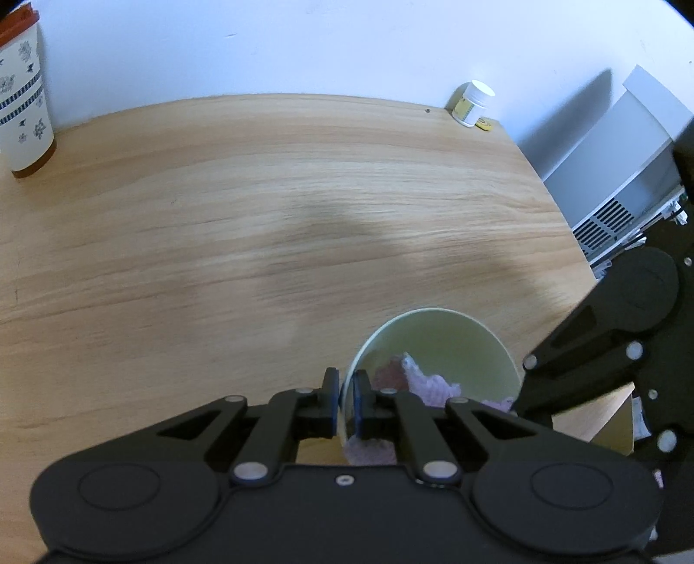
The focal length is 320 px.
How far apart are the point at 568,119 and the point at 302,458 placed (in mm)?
735

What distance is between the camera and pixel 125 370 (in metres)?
0.176

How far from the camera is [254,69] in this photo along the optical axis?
0.297 m

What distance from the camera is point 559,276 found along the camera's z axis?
34.1cm

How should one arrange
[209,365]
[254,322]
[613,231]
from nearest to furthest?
[209,365], [254,322], [613,231]

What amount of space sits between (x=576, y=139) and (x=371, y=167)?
52.7cm

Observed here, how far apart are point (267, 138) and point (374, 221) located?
140mm

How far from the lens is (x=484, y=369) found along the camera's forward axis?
0.556ft

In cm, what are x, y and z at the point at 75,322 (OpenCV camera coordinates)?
(-19.8, 2.3, 17.4)

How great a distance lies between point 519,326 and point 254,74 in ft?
1.300

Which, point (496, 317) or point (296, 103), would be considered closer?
point (496, 317)

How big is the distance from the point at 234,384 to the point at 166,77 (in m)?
0.329

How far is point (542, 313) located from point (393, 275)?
7.00 inches

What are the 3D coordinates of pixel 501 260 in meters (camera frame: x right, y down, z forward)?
(0.162, -0.034, 0.317)

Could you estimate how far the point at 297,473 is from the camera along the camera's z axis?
0.058 metres

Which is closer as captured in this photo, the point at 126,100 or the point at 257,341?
the point at 257,341

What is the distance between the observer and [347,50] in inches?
12.06

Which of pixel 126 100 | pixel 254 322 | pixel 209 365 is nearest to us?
pixel 209 365

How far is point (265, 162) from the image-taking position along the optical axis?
28.4 centimetres

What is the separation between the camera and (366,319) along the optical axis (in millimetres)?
244

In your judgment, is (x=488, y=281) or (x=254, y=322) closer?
(x=254, y=322)

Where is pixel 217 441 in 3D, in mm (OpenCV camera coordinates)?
(-31, 36, 68)

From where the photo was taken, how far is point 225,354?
20.3cm
